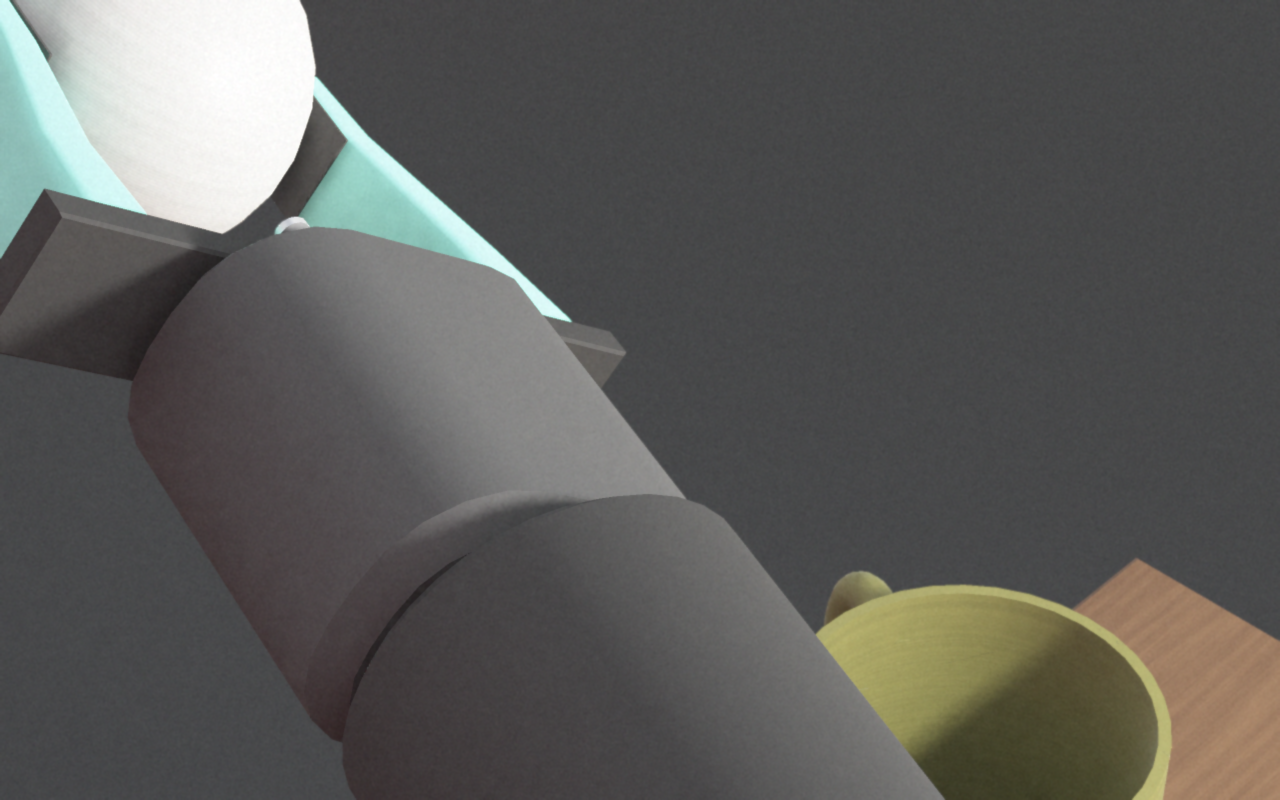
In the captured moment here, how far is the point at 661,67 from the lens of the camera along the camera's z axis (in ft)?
7.543

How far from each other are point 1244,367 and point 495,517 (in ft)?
5.525

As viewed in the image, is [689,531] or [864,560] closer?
[689,531]

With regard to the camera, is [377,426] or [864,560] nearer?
[377,426]

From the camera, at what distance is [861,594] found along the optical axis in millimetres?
859

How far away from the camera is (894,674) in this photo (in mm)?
854

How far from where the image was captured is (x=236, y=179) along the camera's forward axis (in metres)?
0.510

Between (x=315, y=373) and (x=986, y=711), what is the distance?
0.453m

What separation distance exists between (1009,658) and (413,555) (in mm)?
449

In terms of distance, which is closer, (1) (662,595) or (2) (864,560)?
(1) (662,595)

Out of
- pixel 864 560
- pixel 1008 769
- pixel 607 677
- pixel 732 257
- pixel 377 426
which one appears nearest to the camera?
pixel 607 677

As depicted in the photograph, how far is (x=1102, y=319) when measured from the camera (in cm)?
209.8

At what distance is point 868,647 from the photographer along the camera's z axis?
0.843 meters

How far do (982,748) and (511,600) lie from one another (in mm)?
476

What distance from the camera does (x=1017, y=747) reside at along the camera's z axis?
0.869 meters

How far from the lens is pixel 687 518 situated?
1.404 feet

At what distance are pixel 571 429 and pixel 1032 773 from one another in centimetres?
44.5

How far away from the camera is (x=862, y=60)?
2.310 metres

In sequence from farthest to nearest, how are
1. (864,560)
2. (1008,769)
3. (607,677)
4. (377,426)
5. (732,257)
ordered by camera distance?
(732,257)
(864,560)
(1008,769)
(377,426)
(607,677)

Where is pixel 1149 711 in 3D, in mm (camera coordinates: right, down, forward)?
(121, 74, 817)

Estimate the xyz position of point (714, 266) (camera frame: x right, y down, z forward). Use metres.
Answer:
(0.046, -0.083, 2.131)

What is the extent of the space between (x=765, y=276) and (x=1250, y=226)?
314 millimetres

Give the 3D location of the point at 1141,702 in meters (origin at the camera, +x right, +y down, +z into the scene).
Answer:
(0.120, 0.072, 0.821)
